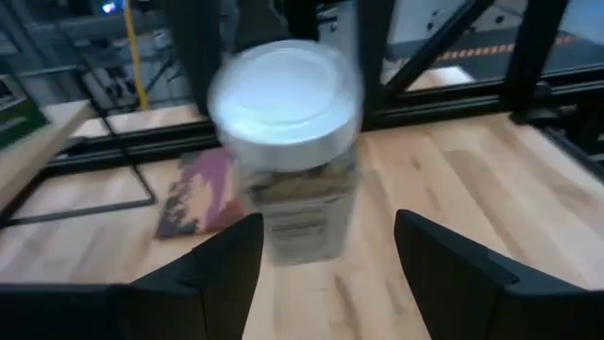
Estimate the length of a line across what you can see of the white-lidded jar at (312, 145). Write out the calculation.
Physical span ≈ 3.6 cm
Edges: (238, 173), (359, 128)
Apparent span = √((359 - 238)² + (173 - 128)²) = 129 px
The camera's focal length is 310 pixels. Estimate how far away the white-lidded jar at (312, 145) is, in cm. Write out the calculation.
Distance = focal length × physical span / apparent span = 310 × 3.6 / 129 = 8.7 cm
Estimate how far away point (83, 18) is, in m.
1.852
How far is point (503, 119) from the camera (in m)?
0.443
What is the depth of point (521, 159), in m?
0.374
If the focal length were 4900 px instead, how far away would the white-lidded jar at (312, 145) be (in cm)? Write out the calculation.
Distance = focal length × physical span / apparent span = 4900 × 3.6 / 129 = 136.7 cm
